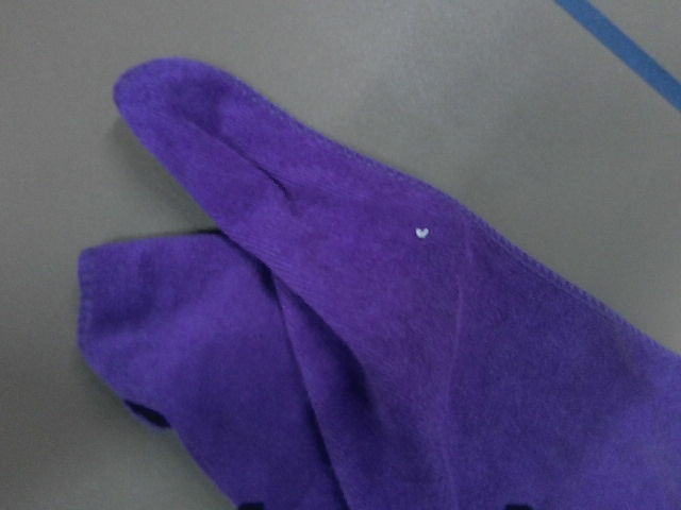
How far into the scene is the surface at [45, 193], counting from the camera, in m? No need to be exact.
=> 0.17 m.
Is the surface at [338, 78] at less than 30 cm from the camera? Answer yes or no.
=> Yes.
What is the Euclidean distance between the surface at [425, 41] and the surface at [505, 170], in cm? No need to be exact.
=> 6 cm.
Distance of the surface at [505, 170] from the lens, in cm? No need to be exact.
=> 20 cm.
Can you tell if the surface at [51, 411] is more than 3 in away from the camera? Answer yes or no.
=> Yes.
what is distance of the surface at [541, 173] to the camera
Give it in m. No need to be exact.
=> 0.20 m.
